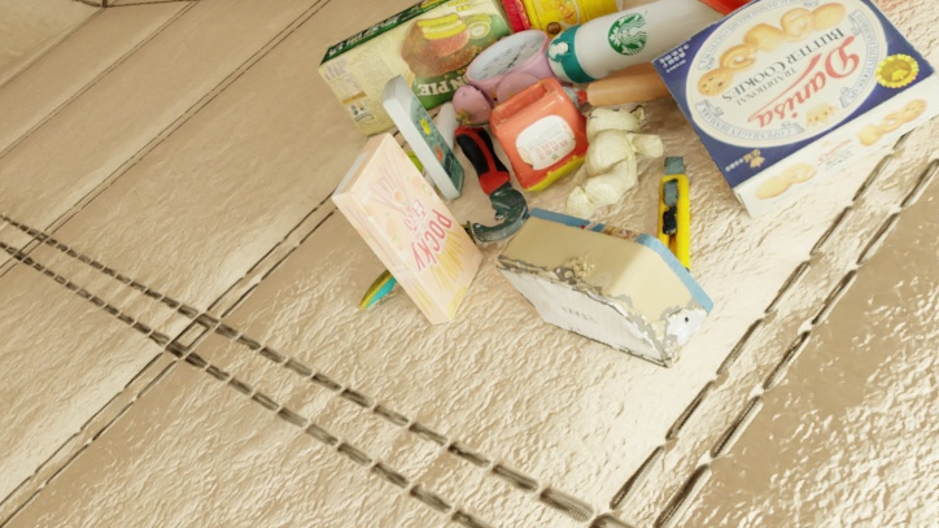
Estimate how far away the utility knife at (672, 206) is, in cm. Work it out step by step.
Edges: (681, 156), (681, 264)
Real span across the view ≈ 8.9 cm
Apparent span = 264 − 156 = 108 px
Focal length ≈ 1190 px
Depth = focal length × real span / apparent span = 1190 × 8.9 / 108 = 98.1 cm
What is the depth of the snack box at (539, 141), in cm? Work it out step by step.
Edges: (518, 92), (566, 174)
Real span across the view ≈ 9.2 cm
Apparent span = √((566 − 518)² + (174 − 92)²) = 95 px
Depth = focal length × real span / apparent span = 1190 × 9.2 / 95 = 115.2 cm
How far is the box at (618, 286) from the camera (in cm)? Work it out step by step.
Edges: (505, 243), (704, 319)
Real span across the view ≈ 16.1 cm
Apparent span = √((704 − 505)² + (319 − 243)²) = 213 px
Depth = focal length × real span / apparent span = 1190 × 16.1 / 213 = 89.9 cm
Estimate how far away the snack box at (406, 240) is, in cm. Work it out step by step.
Edges: (354, 162), (464, 299)
Real span across the view ≈ 15.5 cm
Apparent span = √((464 − 354)² + (299 − 162)²) = 176 px
Depth = focal length × real span / apparent span = 1190 × 15.5 / 176 = 104.8 cm
